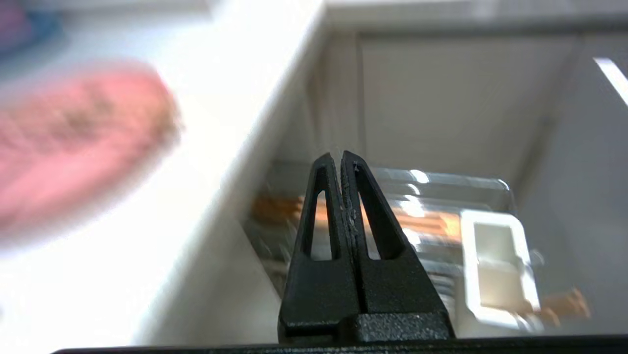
At what distance from the camera does the blurred pink plate at pixel (73, 142) appear?
=> Approximately 0.238 metres.
Say whether the spot at pixel (48, 312) is located less than 0.25 metres from the camera that shot this. Write 1 for yes and 0 for no.
=> 1
What's the depth to the spot at pixel (236, 135)?
=> Approximately 0.245 metres.
Which has the larger depth value, the spot at pixel (88, 261) or the spot at pixel (286, 52)?
=> The spot at pixel (286, 52).
The blurred pink plate at pixel (73, 142) to the spot at pixel (286, 52), how far?
=> Approximately 0.202 metres.
